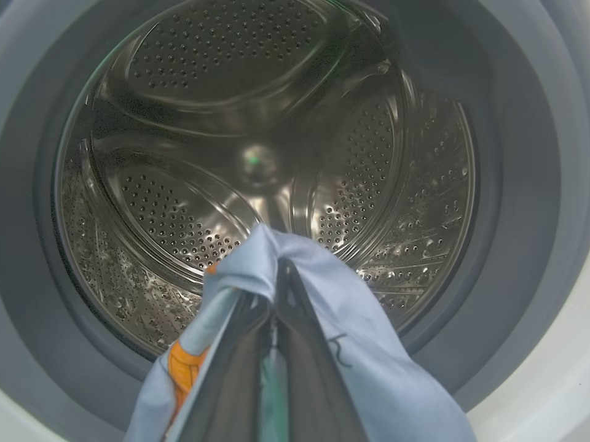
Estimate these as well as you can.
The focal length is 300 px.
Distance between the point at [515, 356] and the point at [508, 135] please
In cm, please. 13.0
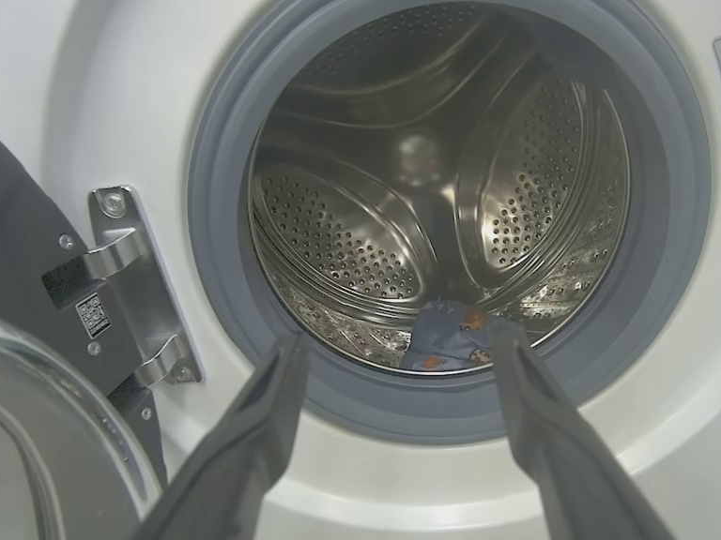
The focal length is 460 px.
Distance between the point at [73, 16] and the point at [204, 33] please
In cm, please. 6.0
